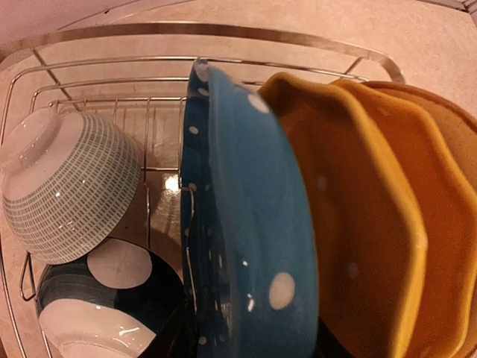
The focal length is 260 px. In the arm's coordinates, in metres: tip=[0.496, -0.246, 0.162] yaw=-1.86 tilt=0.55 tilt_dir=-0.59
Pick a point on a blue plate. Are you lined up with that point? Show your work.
Blue plate: pixel (249, 238)
Spot straight below the gripper: (242, 310)
Gap right in the image ≈ -0.004 m
Gap up in the image ≈ 0.034 m
Image right, in the arm's axes = (cos(yaw), sin(yaw)) = (cos(-1.86), sin(-1.86)) = (-0.285, -0.958)
Image up, in the arm's axes = (-sin(yaw), cos(yaw)) = (0.958, -0.285)
Move = gap right × image right + gap up × image up = -0.004 × (-0.285, -0.958) + 0.034 × (0.958, -0.285) = (0.034, -0.006) m
Target = tip + move = (0.496, -0.246) + (0.034, -0.006) = (0.530, -0.252) m
Length of the move = √(0.034² + (-0.006)²) = 0.035 m
Lined up (within 0.02 m)? 0.035 ≥ 0.02, so no
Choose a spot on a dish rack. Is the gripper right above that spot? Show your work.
Dish rack: pixel (77, 93)
Spot straight below the gripper: (242, 310)
Gap right in the image ≈ -0.141 m
Gap up in the image ≈ 0.151 m
Image right, in the arm's axes = (cos(yaw), sin(yaw)) = (cos(-1.86), sin(-1.86)) = (-0.285, -0.958)
Image up, in the arm's axes = (-sin(yaw), cos(yaw)) = (0.958, -0.285)
Move = gap right × image right + gap up × image up = -0.141 × (-0.285, -0.958) + 0.151 × (0.958, -0.285) = (0.185, 0.092) m
Target = tip + move = (0.496, -0.246) + (0.185, 0.092) = (0.681, -0.154) m
Length of the move = √(0.185² + 0.092²) = 0.207 m
Lined up (within 0.02 m)? 0.207 ≥ 0.02, so no
